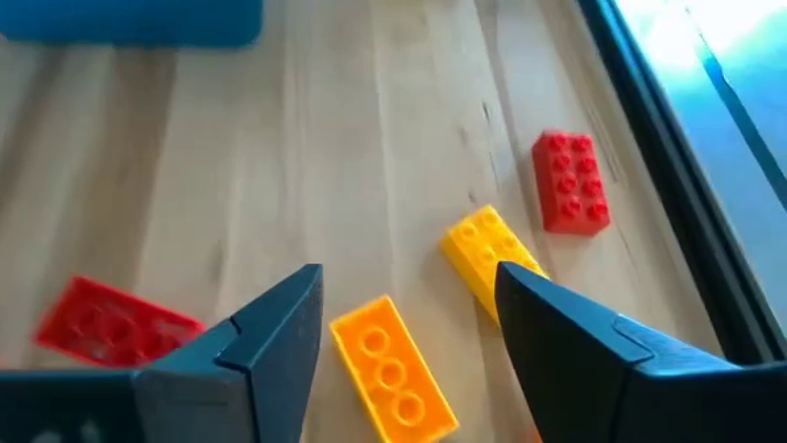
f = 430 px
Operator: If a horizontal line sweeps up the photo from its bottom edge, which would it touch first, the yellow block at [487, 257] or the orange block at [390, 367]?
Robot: the orange block
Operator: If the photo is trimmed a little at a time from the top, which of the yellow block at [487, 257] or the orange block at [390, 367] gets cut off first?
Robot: the yellow block
